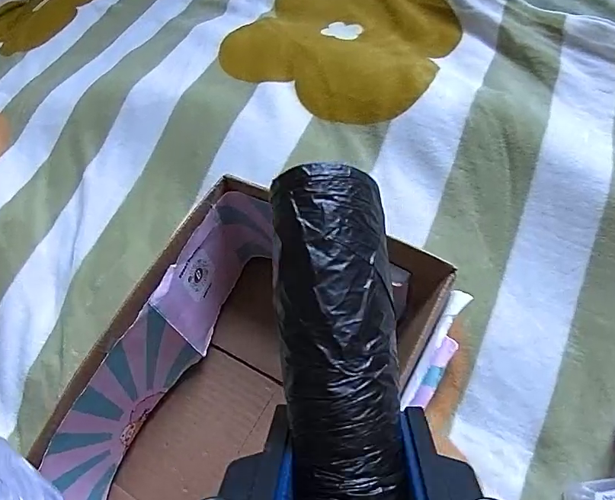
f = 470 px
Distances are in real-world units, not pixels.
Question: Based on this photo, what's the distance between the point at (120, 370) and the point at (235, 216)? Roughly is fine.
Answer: 126mm

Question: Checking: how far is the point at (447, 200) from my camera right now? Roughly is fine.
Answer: 371mm

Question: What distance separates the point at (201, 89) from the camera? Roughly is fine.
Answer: 444mm

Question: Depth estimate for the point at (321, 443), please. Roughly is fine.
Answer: 88mm

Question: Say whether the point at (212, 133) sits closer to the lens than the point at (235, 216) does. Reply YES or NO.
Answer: NO

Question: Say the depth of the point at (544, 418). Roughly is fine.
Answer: 291mm

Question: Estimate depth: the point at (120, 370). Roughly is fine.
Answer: 271mm

